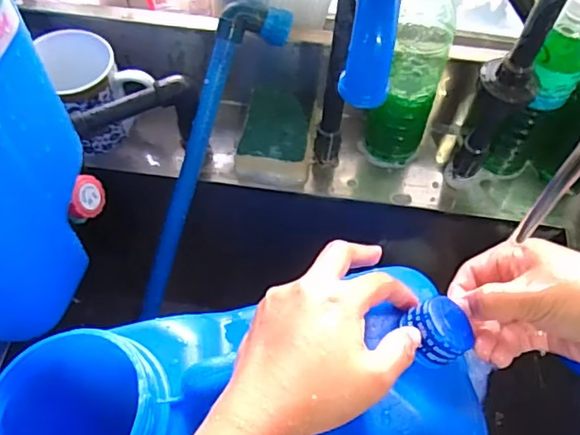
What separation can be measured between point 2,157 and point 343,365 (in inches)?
9.76

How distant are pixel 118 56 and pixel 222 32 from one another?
0.469 ft

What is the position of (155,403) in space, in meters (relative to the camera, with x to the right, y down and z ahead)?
(-0.086, 0.120, 0.351)

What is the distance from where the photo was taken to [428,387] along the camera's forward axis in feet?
1.12

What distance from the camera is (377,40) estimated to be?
0.21m

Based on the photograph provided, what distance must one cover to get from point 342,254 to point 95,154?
0.38 m

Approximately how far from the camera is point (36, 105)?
0.38 m

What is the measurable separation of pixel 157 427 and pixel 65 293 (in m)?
0.20

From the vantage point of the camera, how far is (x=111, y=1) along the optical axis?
72.8 centimetres

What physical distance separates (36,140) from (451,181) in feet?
1.37

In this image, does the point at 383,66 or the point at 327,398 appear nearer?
the point at 383,66

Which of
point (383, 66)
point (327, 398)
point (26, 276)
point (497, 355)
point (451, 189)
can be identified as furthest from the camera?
point (451, 189)

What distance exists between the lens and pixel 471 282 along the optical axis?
366mm

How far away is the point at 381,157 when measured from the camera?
2.022 feet

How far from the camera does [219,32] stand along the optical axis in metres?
0.55

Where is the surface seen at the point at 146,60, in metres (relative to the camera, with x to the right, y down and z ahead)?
(-0.159, -0.173, 0.624)

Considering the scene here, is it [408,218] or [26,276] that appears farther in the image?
[408,218]

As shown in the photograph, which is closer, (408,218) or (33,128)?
(33,128)

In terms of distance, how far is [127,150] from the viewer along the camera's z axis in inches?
24.32

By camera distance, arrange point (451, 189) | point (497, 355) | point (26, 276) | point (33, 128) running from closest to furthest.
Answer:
point (497, 355), point (33, 128), point (26, 276), point (451, 189)

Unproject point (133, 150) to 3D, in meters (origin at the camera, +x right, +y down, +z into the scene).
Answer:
(-0.173, -0.074, 0.619)

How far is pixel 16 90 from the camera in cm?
35.4

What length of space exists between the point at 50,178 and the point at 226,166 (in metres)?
0.25
